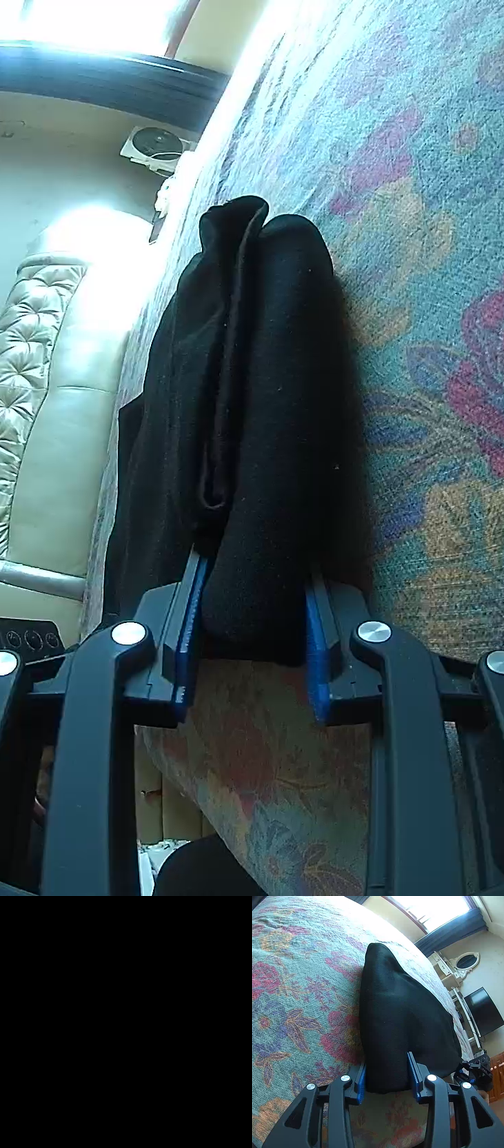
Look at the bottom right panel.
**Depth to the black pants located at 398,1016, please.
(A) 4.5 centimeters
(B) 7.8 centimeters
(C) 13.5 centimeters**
C

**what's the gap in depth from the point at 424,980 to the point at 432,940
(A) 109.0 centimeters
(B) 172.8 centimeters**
B

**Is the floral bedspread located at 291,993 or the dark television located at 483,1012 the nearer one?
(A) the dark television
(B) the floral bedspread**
B

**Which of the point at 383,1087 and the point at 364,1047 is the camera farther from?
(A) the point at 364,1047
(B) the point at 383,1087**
A

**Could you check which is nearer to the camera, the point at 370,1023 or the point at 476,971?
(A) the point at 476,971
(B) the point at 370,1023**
B

